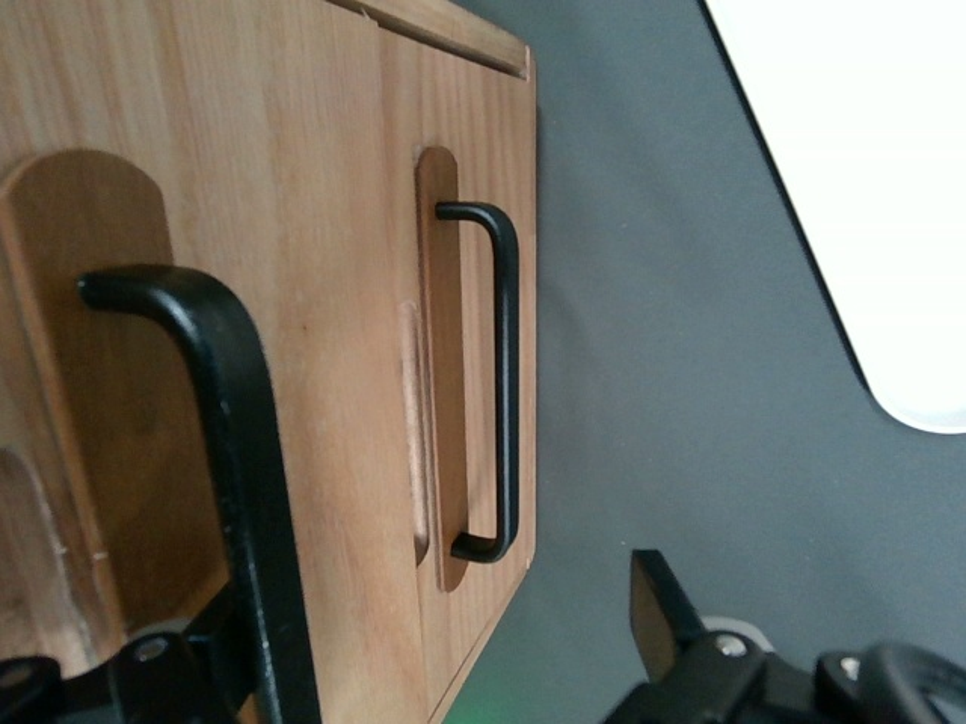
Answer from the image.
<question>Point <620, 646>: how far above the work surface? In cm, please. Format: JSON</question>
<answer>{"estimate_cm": 0}</answer>
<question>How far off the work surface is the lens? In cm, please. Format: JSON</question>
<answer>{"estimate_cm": 35}</answer>
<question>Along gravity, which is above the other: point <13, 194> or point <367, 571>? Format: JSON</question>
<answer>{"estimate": "point <13, 194>"}</answer>
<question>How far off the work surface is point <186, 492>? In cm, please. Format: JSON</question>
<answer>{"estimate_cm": 27}</answer>
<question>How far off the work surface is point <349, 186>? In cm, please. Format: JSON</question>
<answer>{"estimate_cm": 19}</answer>
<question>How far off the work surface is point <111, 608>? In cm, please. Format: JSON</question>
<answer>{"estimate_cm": 29}</answer>
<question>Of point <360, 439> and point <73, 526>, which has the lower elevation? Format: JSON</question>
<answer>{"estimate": "point <360, 439>"}</answer>
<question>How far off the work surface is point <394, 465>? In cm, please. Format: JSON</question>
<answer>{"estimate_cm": 18}</answer>
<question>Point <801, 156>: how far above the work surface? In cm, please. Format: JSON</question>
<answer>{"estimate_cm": 0}</answer>
